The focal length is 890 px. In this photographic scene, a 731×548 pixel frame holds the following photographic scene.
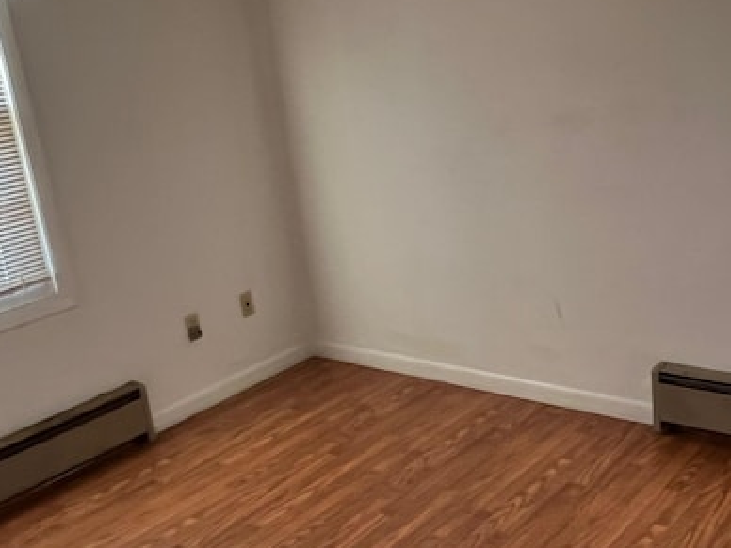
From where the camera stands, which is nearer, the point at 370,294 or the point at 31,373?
the point at 31,373

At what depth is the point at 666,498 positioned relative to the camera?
2528 millimetres

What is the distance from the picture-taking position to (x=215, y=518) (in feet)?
9.15

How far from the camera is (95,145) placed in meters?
3.19

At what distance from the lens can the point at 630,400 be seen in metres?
3.01

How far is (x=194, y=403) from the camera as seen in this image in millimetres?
3590

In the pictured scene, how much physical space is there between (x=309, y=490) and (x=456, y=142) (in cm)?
132

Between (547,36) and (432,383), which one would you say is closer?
(547,36)

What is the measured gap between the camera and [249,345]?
378 centimetres

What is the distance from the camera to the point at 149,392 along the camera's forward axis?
344 cm

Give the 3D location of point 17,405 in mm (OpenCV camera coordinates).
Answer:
(-1156, 441, 3091)

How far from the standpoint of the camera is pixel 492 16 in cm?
295

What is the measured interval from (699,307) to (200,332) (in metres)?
1.91

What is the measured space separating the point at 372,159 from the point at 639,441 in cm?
147

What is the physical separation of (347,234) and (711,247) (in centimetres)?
154

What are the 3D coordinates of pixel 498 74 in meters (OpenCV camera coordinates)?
(0.45, -0.68, 3.00)

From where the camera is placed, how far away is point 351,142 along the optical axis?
353 cm

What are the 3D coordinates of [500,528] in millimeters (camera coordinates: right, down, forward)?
(384, 724, 2508)

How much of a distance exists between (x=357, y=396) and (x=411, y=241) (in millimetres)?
650

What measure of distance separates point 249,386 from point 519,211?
141 cm
